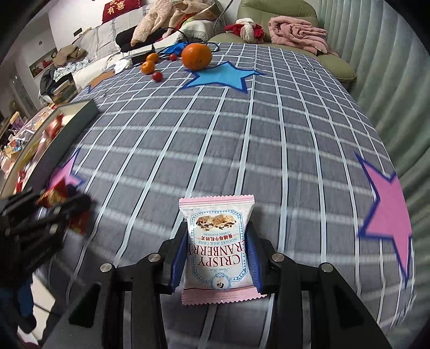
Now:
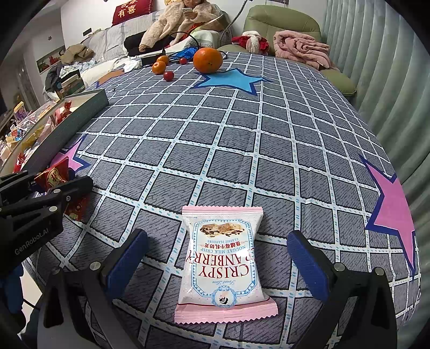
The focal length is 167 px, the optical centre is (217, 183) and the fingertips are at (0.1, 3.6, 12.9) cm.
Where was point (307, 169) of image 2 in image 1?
[296, 176]
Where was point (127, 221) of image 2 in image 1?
[124, 233]
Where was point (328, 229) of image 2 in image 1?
[314, 239]
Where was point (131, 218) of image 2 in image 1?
[127, 231]
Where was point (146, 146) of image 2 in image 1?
[136, 160]
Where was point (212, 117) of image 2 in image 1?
[199, 123]
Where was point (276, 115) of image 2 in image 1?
[267, 115]
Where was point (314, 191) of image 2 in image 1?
[303, 200]
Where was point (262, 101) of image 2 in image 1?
[253, 99]
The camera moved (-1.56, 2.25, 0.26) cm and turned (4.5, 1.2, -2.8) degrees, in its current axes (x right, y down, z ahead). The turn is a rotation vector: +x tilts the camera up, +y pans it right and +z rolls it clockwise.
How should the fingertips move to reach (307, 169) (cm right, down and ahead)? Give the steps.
In image 1: (296, 176)
Lens distortion: too large to triangulate
Estimated depth ≈ 15.0 cm
Right of the camera ≈ 9.1 cm
Down from the camera ≈ -1.4 cm
From the fingertips = (right, down, depth) - fingertips = (9.1, -1.4, 15.0) - (0.1, 3.6, 12.9) = (9.0, -5.0, 2.1) cm
Would the fingertips close on that exact spot? no
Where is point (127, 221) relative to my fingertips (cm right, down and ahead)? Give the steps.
In image 1: (124, 233)
Lens distortion: too large to triangulate
Estimated depth ≈ 11.6 cm
Right of the camera ≈ -7.1 cm
Down from the camera ≈ 3.0 cm
From the fingertips = (right, down, depth) - fingertips = (-7.1, 3.0, 11.6) - (0.1, 3.6, 12.9) = (-7.2, -0.6, -1.3) cm
Would the fingertips close on that exact spot? no
